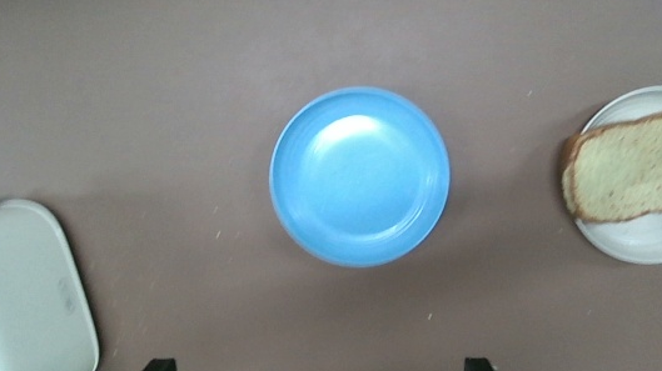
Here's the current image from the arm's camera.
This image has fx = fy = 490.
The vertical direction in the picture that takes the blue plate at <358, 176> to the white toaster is down.
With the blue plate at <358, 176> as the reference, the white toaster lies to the left in the picture.
